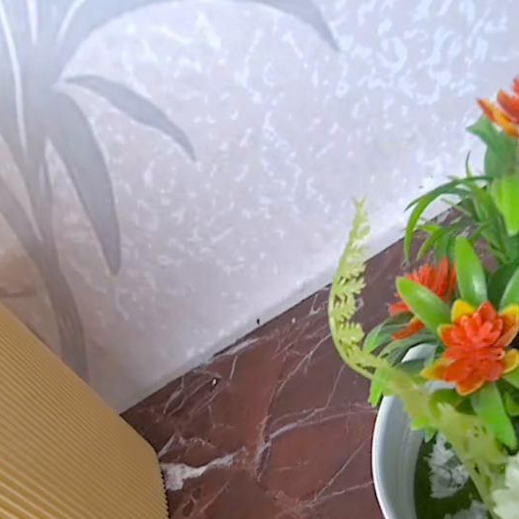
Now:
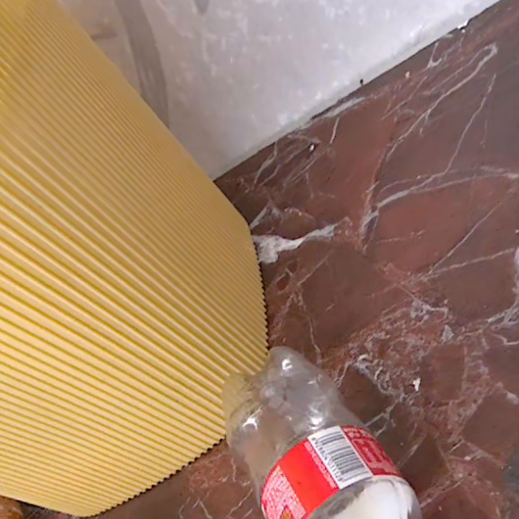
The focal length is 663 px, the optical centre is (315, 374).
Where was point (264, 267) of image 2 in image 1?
[171, 495]
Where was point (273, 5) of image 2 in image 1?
[176, 265]
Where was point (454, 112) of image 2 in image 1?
[331, 354]
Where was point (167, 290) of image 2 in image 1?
out of view
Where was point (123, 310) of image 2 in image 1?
out of view
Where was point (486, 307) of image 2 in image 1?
out of view
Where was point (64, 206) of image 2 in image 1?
out of view
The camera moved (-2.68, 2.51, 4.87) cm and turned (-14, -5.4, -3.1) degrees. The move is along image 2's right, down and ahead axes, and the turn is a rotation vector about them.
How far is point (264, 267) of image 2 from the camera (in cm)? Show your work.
Match in image 1: (171, 495)
Lens distortion: small, but non-square pixels can throw off triangulation
Estimated depth ~ 45.1 cm
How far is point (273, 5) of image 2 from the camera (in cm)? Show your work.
Match in image 1: (176, 265)
Lens distortion: small, but non-square pixels can throw off triangulation
Estimated depth ~ 47.0 cm
